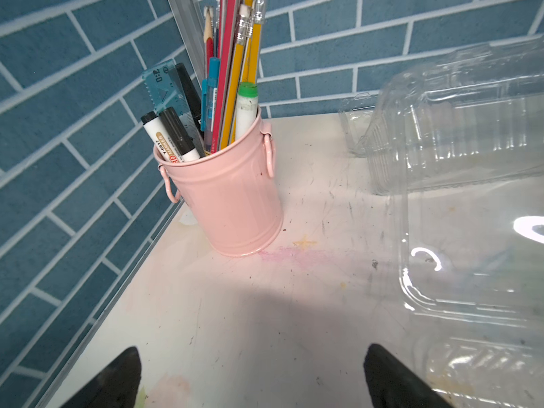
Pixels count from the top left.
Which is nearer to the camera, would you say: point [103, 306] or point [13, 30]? Point [13, 30].
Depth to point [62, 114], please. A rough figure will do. 24 cm.
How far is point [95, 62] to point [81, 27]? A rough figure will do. 3 cm.
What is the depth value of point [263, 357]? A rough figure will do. 17 cm.
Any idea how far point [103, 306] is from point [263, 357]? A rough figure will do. 25 cm.
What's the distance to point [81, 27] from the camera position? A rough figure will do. 26 cm.
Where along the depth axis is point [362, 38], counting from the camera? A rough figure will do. 33 cm.
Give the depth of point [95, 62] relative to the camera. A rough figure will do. 27 cm.
